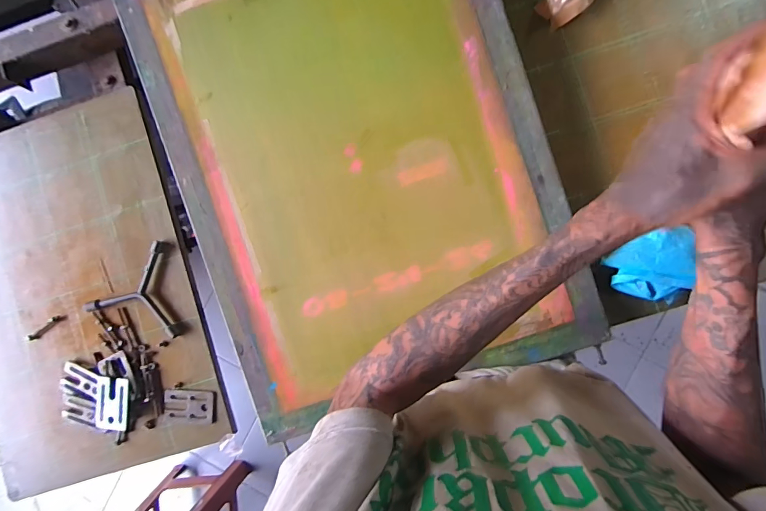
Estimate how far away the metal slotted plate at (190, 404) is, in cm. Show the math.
Edges: (163, 404), (217, 407)
True span across the line of sight ≈ 8.6 cm
Span in pixels = √((217 - 163)² + (407 - 404)²) = 54 px
Focal length ≈ 380 px
Distance = focal length · true span / span in pixels = 380 · 8.6 / 54 = 60.5 cm
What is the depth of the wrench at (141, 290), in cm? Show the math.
Edges: (85, 310), (171, 244)
True span across the line of sight ≈ 17.3 cm
Span in pixels = √((171 - 85)² + (310 - 244)²) = 108 px
Distance = focal length · true span / span in pixels = 380 · 17.3 / 108 = 60.9 cm
